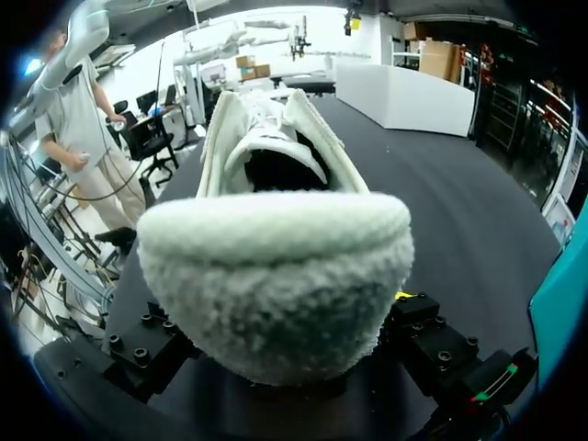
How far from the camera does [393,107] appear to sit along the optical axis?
31.6 cm

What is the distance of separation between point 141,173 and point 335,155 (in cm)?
286.8

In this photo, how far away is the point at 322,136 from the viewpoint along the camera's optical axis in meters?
0.089

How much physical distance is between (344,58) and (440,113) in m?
3.887

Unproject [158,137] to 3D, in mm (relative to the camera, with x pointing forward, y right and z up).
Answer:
(1746, -1605, 929)

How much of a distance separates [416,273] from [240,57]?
14.479 ft

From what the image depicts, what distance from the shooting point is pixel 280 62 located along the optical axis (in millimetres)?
3028

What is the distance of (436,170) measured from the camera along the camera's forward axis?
229 mm

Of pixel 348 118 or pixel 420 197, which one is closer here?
pixel 420 197

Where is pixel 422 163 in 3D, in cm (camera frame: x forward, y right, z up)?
(24.1, 19.3, 7.9)

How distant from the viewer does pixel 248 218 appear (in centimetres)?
3.8

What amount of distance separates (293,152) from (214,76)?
4653 mm

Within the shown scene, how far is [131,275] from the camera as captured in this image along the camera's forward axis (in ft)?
0.448

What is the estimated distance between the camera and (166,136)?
1487 millimetres

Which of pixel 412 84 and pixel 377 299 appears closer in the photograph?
pixel 377 299

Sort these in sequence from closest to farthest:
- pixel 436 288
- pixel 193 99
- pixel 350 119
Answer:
pixel 436 288 → pixel 350 119 → pixel 193 99

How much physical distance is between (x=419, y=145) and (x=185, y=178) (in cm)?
40.6

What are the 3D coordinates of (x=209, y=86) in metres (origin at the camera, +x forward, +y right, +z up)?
(3.163, -1.787, 2.731)

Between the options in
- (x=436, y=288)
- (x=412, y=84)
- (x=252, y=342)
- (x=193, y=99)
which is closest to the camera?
(x=252, y=342)

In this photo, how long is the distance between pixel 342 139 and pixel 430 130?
0.855 feet

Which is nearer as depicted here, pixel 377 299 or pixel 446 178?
pixel 377 299

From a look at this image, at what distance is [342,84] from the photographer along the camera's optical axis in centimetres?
52.3

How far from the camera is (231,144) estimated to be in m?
0.100
